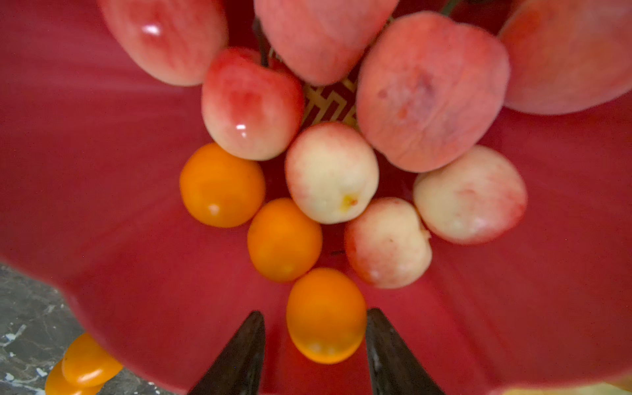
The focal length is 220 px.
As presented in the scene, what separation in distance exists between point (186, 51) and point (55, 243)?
0.256 ft

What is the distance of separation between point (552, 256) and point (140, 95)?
0.171m

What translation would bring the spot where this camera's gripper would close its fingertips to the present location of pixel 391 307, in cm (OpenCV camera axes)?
(3.4, -0.4, 0.5)

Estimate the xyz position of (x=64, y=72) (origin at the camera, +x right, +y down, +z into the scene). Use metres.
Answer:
(-0.087, -0.040, 0.076)

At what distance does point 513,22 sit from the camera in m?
0.061

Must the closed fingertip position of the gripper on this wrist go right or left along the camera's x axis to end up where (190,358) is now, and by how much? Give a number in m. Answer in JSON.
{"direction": "left", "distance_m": 0.053}

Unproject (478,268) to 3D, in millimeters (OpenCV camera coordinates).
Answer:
(69, 28, 93)

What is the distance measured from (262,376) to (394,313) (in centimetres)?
6.2

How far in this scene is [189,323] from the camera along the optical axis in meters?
0.096

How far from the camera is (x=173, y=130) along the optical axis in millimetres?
100

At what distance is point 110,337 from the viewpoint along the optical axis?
0.085 metres

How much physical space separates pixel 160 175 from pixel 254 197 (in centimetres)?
4.6

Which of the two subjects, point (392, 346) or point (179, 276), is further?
point (179, 276)

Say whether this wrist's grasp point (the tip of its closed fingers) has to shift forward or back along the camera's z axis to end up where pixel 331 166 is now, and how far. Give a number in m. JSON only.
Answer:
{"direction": "back", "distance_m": 0.023}

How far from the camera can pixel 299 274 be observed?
0.093 m

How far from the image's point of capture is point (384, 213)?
8.2cm

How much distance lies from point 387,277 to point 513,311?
0.163ft

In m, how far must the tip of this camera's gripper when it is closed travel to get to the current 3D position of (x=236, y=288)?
0.040

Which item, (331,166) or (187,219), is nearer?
(331,166)

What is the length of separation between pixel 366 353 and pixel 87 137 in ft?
0.454

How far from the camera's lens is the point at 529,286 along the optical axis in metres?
0.084

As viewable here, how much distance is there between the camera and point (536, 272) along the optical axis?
8.4 centimetres

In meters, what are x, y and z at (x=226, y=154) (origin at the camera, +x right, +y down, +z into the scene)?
(-0.033, -0.014, 0.082)

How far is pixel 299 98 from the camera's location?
0.248ft

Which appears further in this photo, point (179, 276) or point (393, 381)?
point (179, 276)
